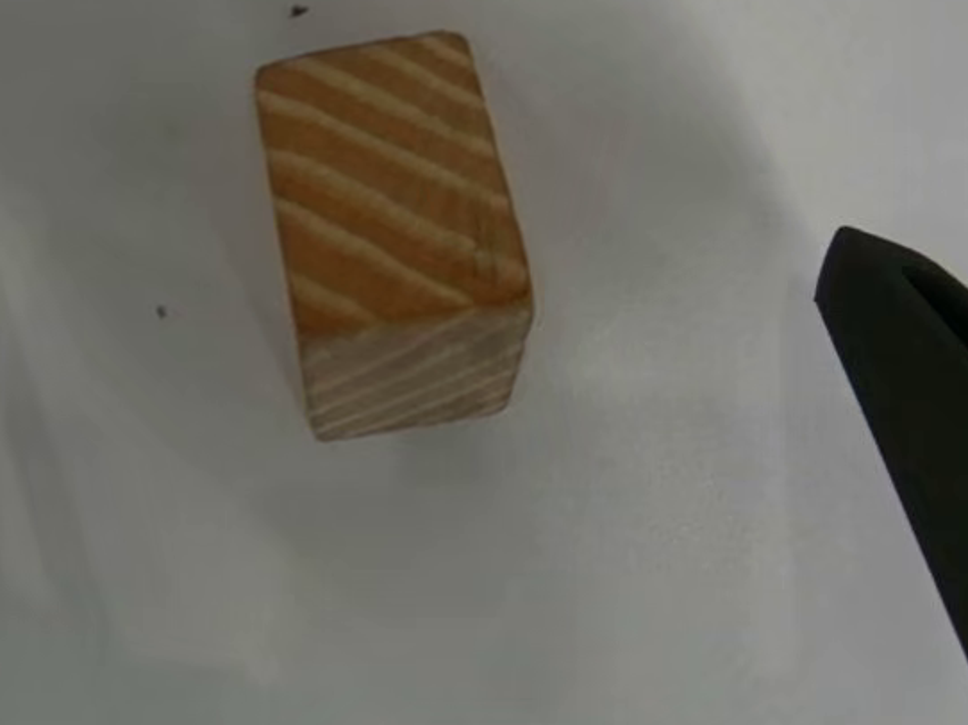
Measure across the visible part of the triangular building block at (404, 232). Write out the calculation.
Real size ≈ 2.5 cm
Opposite edges: (281, 253), (517, 214)
Size in the image = √((517 − 281)² + (253 − 214)²) = 239 px
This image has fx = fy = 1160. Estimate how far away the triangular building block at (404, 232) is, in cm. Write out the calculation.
Distance from the camera = focal length × real size ÷ size in the image = 1160 × 2.5 ÷ 239 = 12.1 cm
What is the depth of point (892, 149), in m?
0.14
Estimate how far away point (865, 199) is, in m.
0.14
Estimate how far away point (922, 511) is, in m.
0.10
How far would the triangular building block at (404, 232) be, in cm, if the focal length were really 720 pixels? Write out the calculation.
Distance from the camera = focal length × real size ÷ size in the image = 720 × 2.5 ÷ 239 = 7.5 cm
